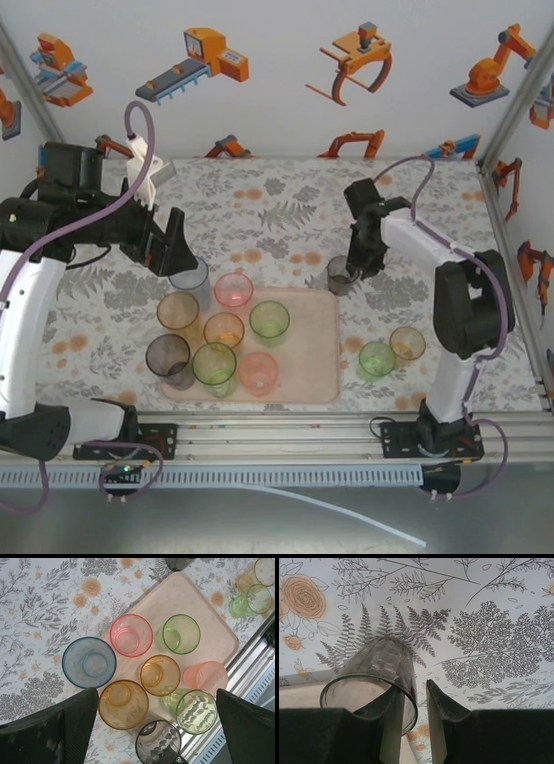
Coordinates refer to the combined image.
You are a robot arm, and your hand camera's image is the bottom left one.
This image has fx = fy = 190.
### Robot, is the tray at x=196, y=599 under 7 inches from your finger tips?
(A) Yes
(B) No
(B) No

